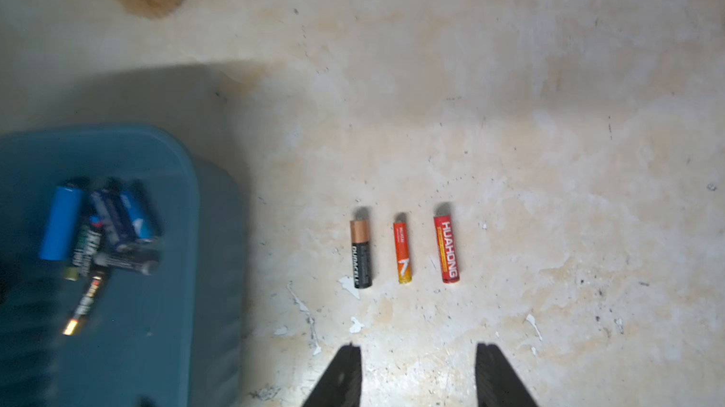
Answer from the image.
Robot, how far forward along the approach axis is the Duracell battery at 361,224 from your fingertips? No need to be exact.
5 in more.

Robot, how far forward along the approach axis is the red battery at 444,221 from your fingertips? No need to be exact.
5 in more.

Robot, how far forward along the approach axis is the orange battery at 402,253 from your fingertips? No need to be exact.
5 in more.

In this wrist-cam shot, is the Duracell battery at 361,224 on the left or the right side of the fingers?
Left, I think.

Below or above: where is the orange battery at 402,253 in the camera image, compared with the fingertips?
In the camera image, the orange battery at 402,253 is above the fingertips.

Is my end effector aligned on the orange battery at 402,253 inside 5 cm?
No.

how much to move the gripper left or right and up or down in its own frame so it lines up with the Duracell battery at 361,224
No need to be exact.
The gripper should go 1 in left and 2 in down.

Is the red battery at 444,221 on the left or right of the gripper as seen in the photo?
Hmm, right.

